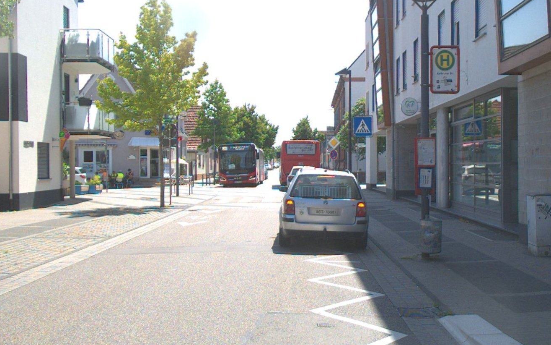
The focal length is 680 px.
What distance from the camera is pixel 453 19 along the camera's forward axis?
18.7 metres

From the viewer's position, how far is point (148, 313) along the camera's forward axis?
710 cm

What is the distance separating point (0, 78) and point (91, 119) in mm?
5230

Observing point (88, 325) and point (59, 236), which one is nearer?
point (88, 325)

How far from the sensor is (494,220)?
1568 centimetres

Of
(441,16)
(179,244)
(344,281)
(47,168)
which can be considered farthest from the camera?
(47,168)

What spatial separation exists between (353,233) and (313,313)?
5036 mm

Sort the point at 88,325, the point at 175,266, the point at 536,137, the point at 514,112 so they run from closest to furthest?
1. the point at 88,325
2. the point at 175,266
3. the point at 536,137
4. the point at 514,112

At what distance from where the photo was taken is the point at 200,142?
2808 inches

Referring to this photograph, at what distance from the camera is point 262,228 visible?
55.4 ft

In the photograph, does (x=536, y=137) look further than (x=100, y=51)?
No

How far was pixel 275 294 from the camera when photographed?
8.05m

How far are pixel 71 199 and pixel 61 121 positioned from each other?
322 centimetres

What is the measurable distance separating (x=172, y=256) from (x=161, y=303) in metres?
4.22

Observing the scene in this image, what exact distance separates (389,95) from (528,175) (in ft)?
57.6

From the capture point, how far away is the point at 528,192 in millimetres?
12572

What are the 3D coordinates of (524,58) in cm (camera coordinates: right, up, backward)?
(428, 186, -1140)

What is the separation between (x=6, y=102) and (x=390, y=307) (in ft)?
68.3

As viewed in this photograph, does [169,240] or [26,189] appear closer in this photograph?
[169,240]

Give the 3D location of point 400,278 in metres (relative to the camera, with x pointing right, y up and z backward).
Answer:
(1.74, -1.39, -9.29)

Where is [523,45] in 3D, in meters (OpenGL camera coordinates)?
(4.70, 2.28, -12.56)

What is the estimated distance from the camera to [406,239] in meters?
14.3

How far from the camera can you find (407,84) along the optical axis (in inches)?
1032
